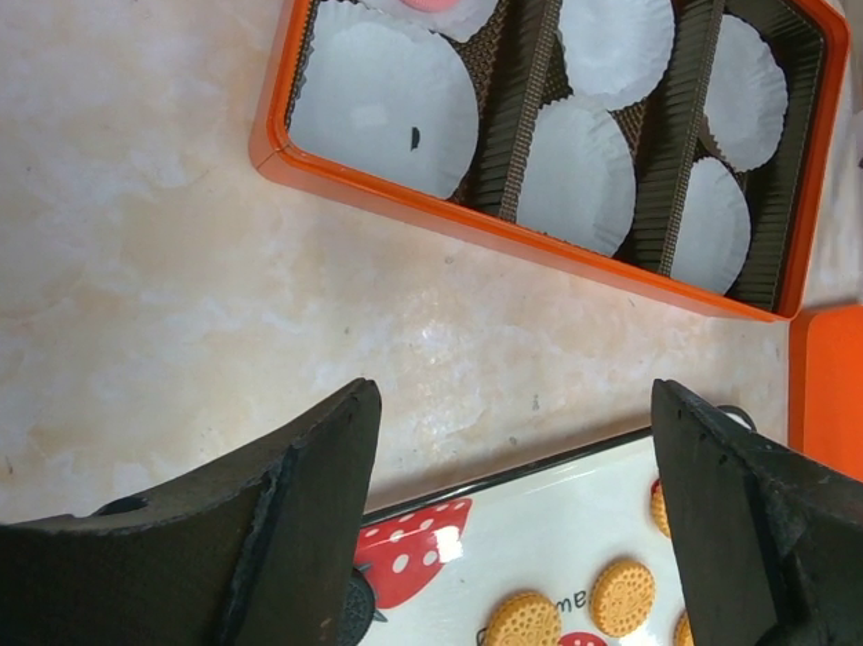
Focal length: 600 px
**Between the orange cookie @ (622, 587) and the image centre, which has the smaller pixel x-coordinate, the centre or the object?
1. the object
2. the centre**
2.

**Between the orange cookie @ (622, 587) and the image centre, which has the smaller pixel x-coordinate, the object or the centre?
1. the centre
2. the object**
1.

